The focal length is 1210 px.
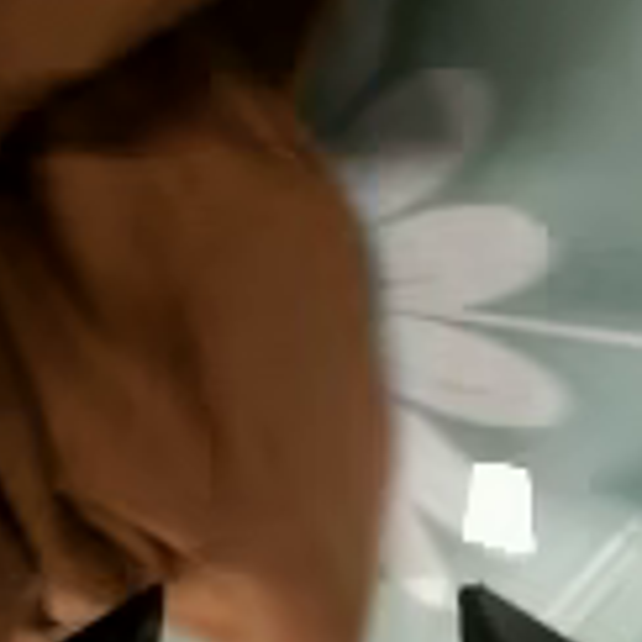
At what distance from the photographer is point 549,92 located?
155 millimetres

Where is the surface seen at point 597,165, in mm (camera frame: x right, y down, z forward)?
(35, -20, 155)

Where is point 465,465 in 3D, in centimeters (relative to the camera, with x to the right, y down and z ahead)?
(2.3, 2.3, 19.1)

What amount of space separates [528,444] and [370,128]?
0.172 feet

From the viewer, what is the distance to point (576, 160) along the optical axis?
15.7 centimetres

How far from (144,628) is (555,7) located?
0.10 metres

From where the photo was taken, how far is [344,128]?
0.18 m

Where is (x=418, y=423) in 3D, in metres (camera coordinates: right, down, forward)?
(0.016, 0.017, 0.194)

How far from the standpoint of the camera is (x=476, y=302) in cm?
17.6

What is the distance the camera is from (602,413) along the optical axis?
0.558 feet

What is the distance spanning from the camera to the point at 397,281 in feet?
0.60

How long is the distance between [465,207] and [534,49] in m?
0.03

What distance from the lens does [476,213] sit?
170mm

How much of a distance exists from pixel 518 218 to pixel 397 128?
0.02 meters

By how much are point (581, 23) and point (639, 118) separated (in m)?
0.01

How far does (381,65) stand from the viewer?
0.17 metres

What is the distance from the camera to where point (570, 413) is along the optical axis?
173mm
